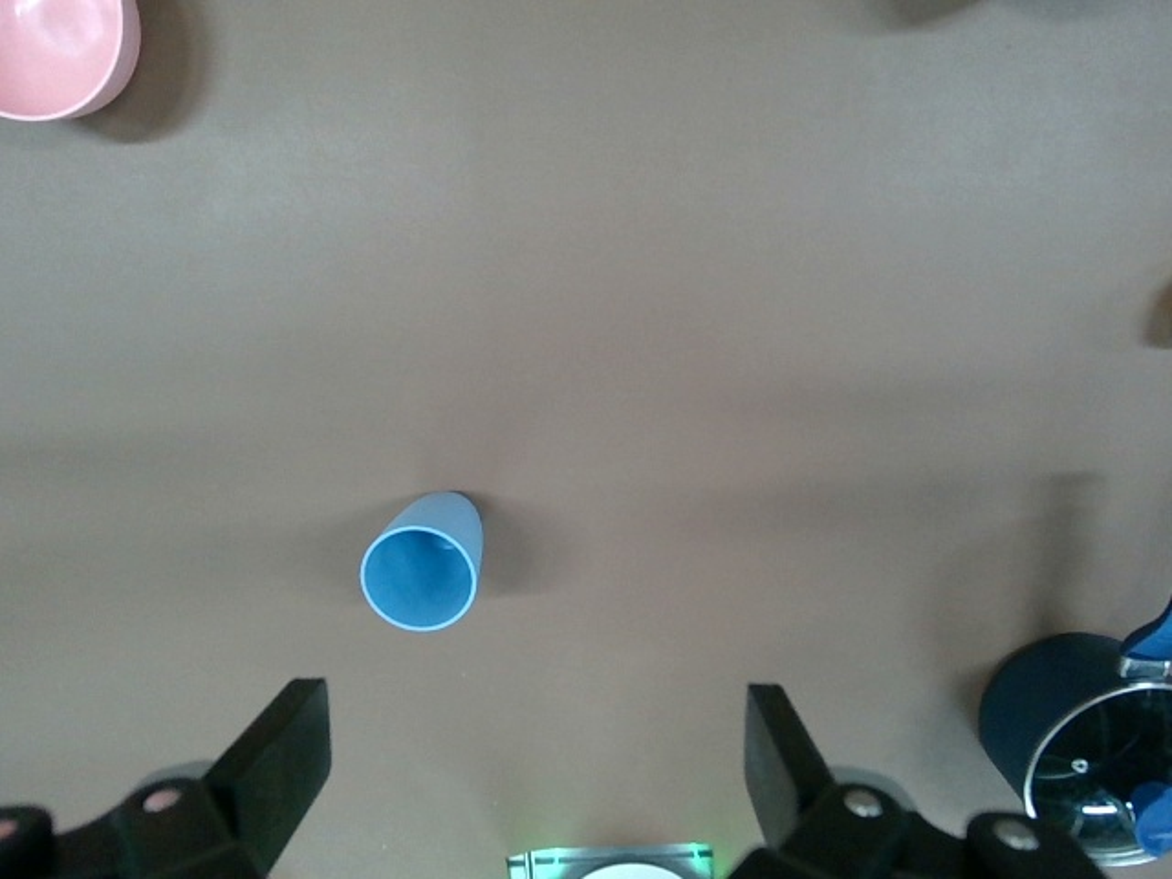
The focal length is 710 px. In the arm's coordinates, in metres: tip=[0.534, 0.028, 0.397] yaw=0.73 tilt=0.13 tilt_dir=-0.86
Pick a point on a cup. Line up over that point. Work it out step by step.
Cup: at (422, 568)
Going straight down, the gripper lands at: (572, 394)
Error right in the image ≈ -0.117 m
Error up in the image ≈ -0.126 m
Image right, in the arm's axes = (cos(yaw), sin(yaw)) = (cos(0.73), sin(0.73)) = (0.745, 0.667)
Image up, in the arm's axes = (-sin(yaw), cos(yaw)) = (-0.667, 0.745)
Move = error right × image right + error up × image up = -0.117 × (0.745, 0.667) + (-0.126) × (-0.667, 0.745) = (-0.003, -0.172) m
Target = tip + move = (0.534, 0.028) + (-0.003, -0.172) = (0.531, -0.144) m
Distance to move = √((-0.003)² + (-0.172)²) = 0.172 m
Lined up before the move (within 0.02 m)? 0.172 ≥ 0.02, so no
